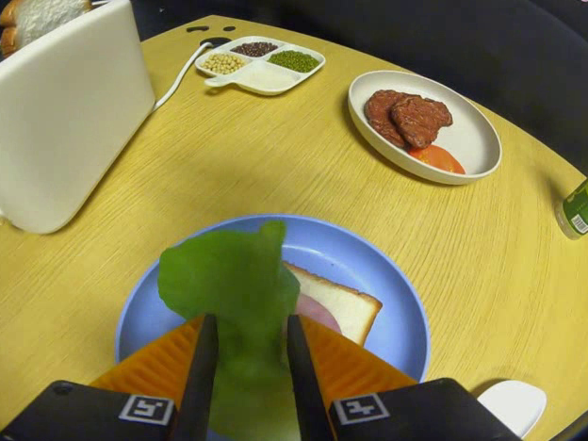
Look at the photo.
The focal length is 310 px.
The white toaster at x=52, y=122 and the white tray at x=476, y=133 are 449mm apart.
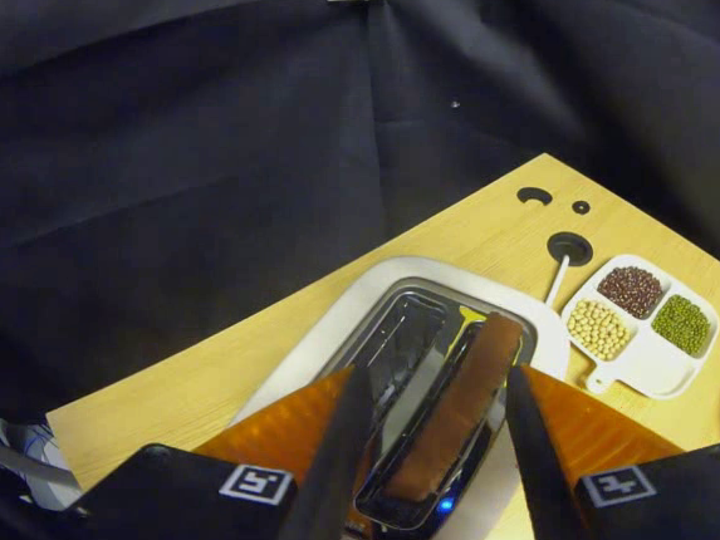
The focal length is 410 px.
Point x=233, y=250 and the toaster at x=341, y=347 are 647mm apart.
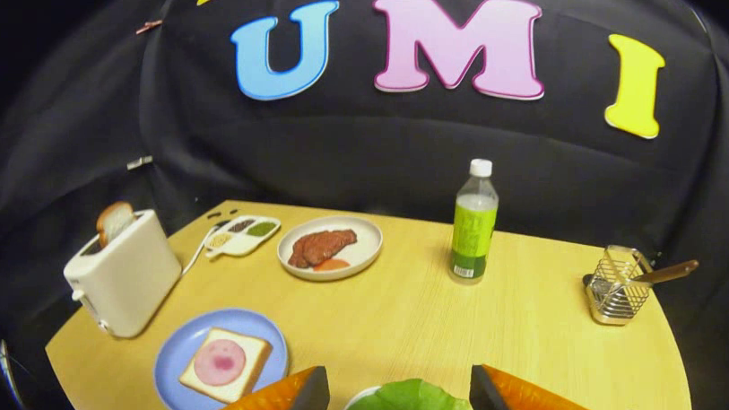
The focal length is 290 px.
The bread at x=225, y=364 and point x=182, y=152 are 945mm apart.
